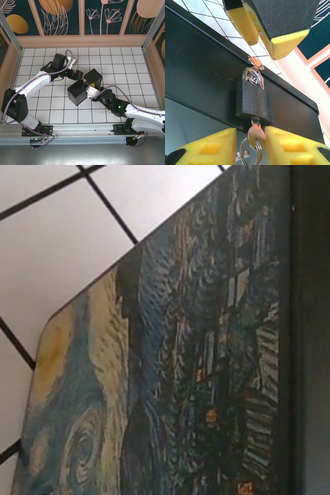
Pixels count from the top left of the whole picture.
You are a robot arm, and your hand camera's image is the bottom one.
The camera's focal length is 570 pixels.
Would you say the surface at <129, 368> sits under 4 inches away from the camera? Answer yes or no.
no
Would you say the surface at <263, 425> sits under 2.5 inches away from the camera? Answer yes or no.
no
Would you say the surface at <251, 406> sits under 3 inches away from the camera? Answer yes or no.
no
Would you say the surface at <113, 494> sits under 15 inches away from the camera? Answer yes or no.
yes
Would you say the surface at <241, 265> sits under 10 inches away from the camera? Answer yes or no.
yes
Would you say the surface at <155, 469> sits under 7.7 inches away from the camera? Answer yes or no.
yes
